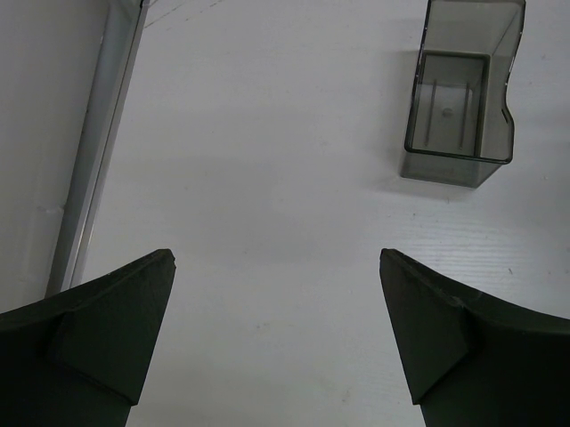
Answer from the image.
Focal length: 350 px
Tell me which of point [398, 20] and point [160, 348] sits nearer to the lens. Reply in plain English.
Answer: Comparing point [398, 20] with point [160, 348], the nearer to the camera is point [160, 348].
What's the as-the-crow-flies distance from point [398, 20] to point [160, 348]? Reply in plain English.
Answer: distance from point [398, 20] to point [160, 348] is roughly 16.9 inches
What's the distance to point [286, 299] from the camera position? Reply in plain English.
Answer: The distance from the camera to point [286, 299] is 12.8 inches.
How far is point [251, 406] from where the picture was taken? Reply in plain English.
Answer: Looking through the camera, point [251, 406] is about 11.9 inches away.
